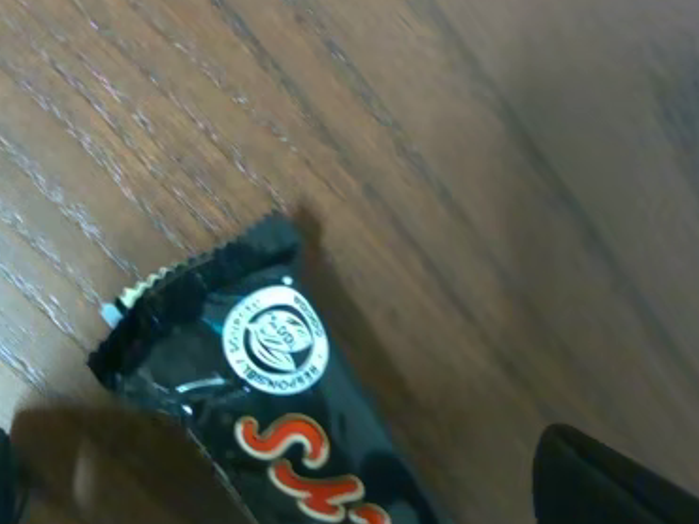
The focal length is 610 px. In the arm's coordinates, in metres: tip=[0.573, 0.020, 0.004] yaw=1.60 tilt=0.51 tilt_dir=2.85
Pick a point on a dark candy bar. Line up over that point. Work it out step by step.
Dark candy bar: at (219, 357)
Where the gripper would land: (264, 476)
Error right in the image ≈ -0.007 m
Error up in the image ≈ 0.019 m
Image right, in the arm's axes = (cos(yaw), sin(yaw)) = (cos(1.60), sin(1.60)) = (-0.029, 1.000)
Image up, in the arm's axes = (-sin(yaw), cos(yaw)) = (-1.000, -0.029)
Move = error right * image right + error up * image up = -0.007 * (-0.029, 1.000) + 0.019 * (-1.000, -0.029) = (-0.019, -0.008) m
New position = tip + move = (0.573, 0.020) + (-0.019, -0.008) = (0.554, 0.012) m
Distance to move = sqrt((-0.019)^2 + (-0.008)^2) = 0.021 m
Lined up already (within 0.02 m)? 0.021 >= 0.02, so no
